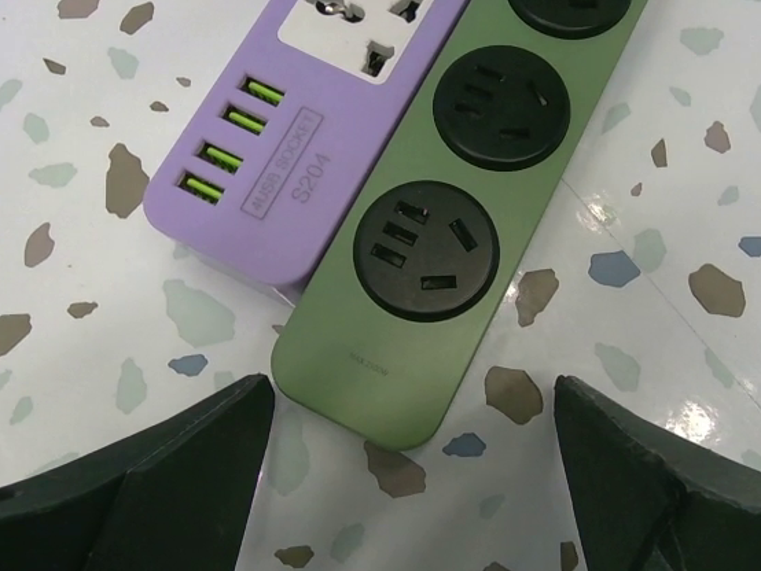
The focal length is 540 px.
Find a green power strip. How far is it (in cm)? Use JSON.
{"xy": [375, 347], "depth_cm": 13.0}
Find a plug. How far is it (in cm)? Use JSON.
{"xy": [425, 239], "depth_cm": 13.4}
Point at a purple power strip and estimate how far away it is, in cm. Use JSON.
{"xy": [272, 218], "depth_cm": 13.6}
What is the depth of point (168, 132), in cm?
17.2
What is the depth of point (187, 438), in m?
0.097
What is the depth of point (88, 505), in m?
0.070
